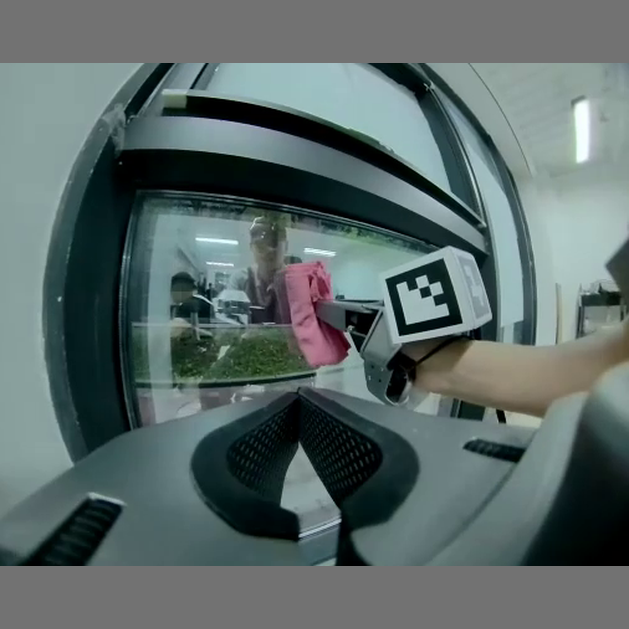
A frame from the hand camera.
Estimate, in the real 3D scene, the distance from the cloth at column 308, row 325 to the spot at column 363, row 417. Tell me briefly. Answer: Around 186 millimetres, point to point.
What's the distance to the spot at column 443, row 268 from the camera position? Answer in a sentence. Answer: Its depth is about 128 millimetres.
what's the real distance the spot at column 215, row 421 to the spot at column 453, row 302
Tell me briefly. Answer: Best guess: 166 millimetres.
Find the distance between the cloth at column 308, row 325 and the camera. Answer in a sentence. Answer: That's 258 millimetres.
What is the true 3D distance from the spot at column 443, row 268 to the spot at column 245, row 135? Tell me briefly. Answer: ~256 millimetres
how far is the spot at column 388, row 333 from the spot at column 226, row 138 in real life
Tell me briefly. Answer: 279 millimetres
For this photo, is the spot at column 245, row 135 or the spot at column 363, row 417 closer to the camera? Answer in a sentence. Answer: Pretty sure it's the spot at column 363, row 417.
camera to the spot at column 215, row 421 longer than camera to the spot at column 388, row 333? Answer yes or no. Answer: no
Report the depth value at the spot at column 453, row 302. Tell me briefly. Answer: About 126 millimetres.
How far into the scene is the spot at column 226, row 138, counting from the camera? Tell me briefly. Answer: 149 millimetres from the camera.
